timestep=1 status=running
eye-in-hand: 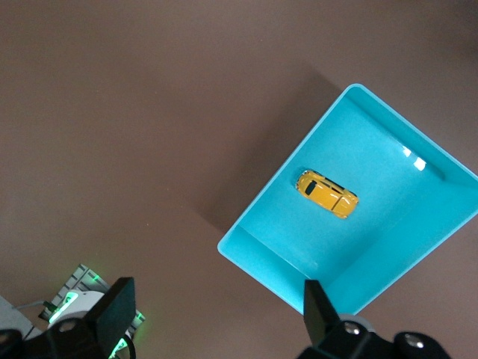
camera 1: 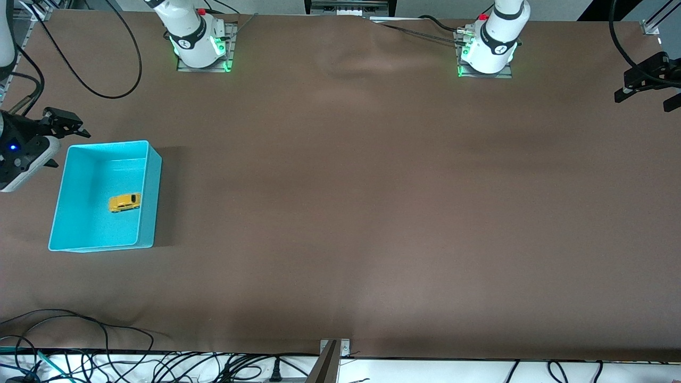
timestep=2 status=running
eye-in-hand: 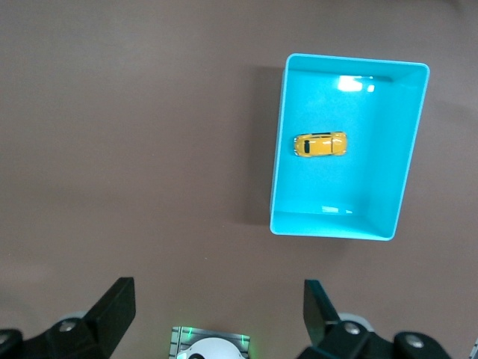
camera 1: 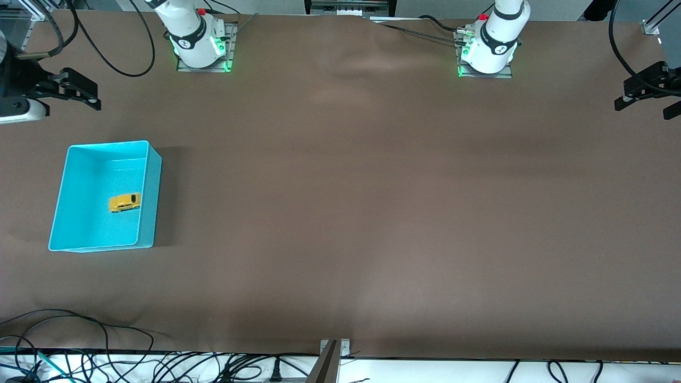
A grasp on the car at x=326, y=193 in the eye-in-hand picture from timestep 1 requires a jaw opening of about 0.043 m.
